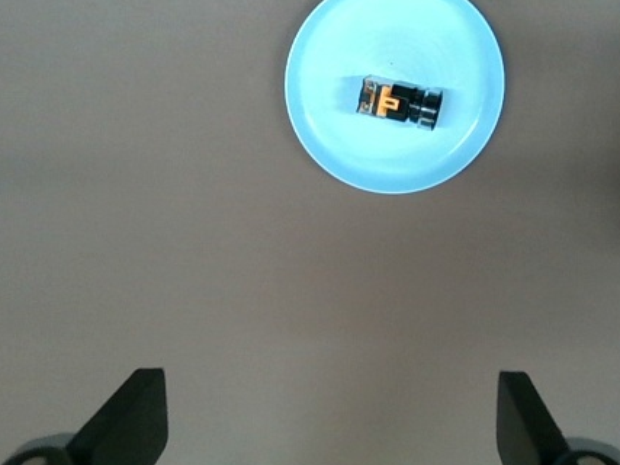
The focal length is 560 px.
* **distance camera to the light blue plate located at [410, 29]:** 474 mm
* **TCP correction for the light blue plate located at [410, 29]:** 46 mm to the right and 169 mm up
